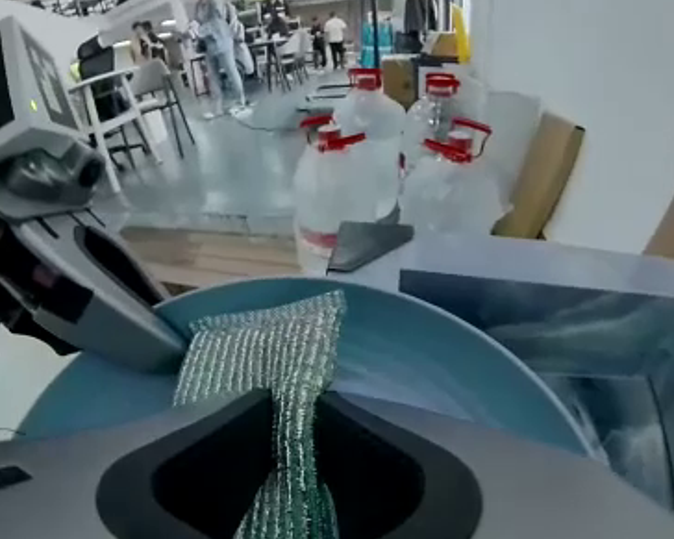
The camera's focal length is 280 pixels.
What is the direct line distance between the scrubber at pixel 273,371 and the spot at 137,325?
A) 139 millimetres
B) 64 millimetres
B
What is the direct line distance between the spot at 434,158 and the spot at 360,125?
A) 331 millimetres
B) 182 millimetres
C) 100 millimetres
A
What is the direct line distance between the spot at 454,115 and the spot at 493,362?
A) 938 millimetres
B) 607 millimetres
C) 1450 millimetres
A
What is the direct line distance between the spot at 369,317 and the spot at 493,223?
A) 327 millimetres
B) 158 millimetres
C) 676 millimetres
C
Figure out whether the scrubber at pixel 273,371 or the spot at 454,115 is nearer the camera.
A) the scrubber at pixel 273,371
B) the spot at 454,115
A
